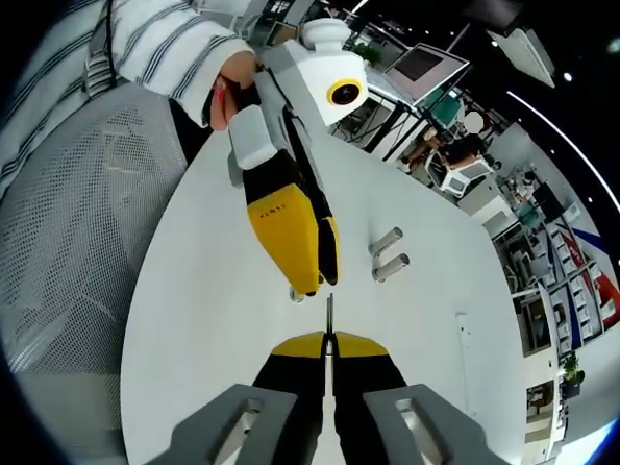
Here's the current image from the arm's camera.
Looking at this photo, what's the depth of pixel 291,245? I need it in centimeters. 10.8 centimetres
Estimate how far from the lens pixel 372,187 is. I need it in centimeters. 49.2 centimetres
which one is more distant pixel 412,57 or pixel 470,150 pixel 470,150
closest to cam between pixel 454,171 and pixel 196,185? pixel 196,185
